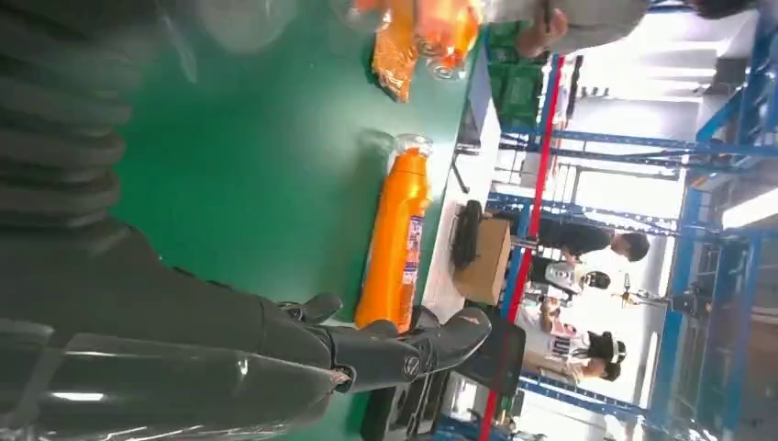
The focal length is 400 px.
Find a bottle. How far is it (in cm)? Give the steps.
Pixel: (395, 248)
Endpoints: (375, 229), (421, 237)
Span in pixels = √((421 - 375)² + (237 - 229)²) = 47 px
Actual span ≈ 6.9 cm
Depth = focal length · actual span / span in pixels = 400 · 6.9 / 47 = 58.7 cm
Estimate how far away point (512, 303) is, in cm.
230.3
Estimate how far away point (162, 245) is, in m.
0.272
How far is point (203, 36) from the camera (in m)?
0.272
